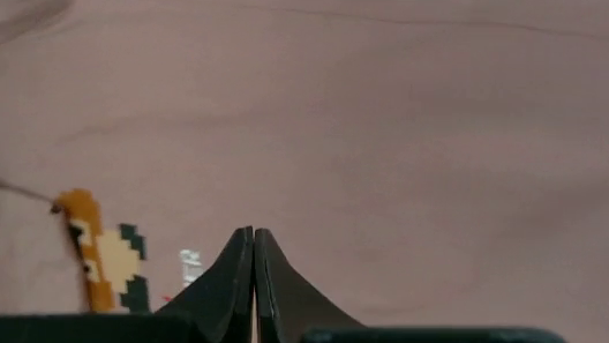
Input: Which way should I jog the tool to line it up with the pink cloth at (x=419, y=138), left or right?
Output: right
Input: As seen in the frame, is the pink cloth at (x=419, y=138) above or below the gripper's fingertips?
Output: above
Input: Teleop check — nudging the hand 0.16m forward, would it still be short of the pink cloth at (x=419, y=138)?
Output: no
